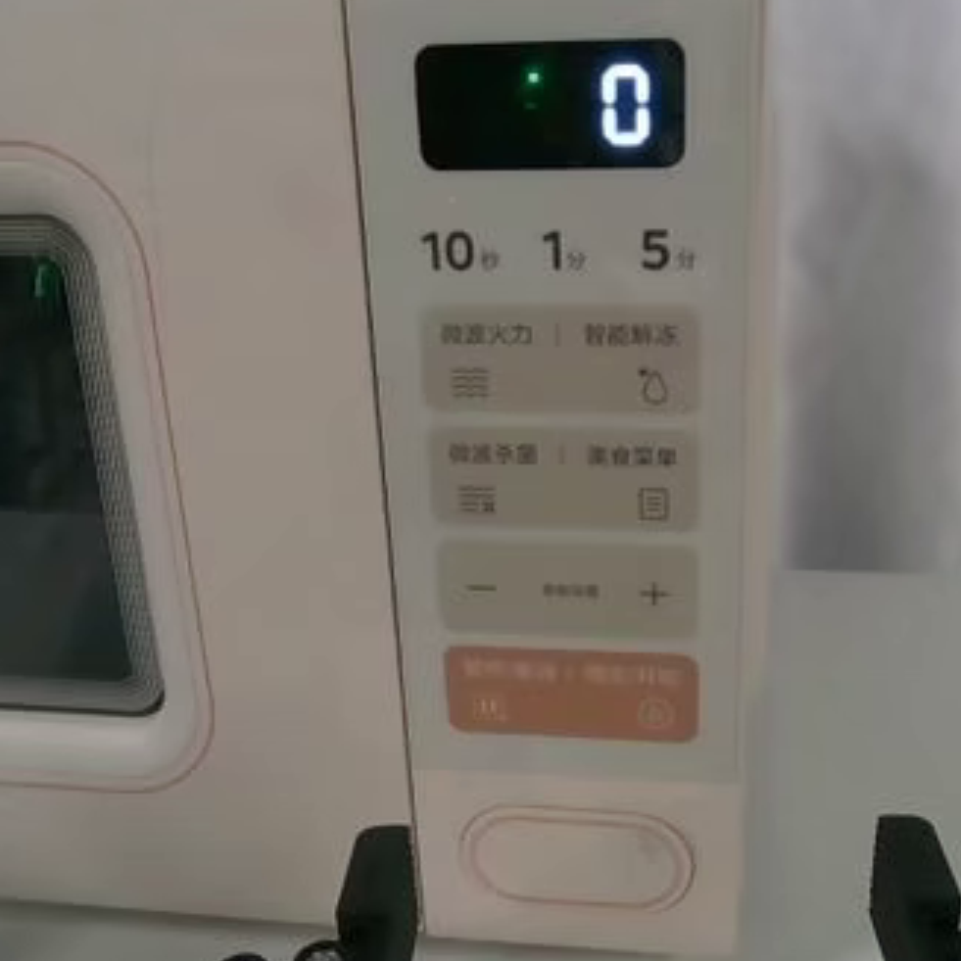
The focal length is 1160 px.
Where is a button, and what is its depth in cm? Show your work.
Location: (577, 856)
Edges: (462, 850), (690, 864)
Size in the image = √((690 - 462)² + (864 - 850)²) = 228 px
Real size ≈ 5.6 cm
Distance from the camera = focal length × real size / size in the image = 1160 × 5.6 / 228 = 28.5 cm
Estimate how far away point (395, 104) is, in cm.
22.7
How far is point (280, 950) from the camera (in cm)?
31.1
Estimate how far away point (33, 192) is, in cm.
24.5
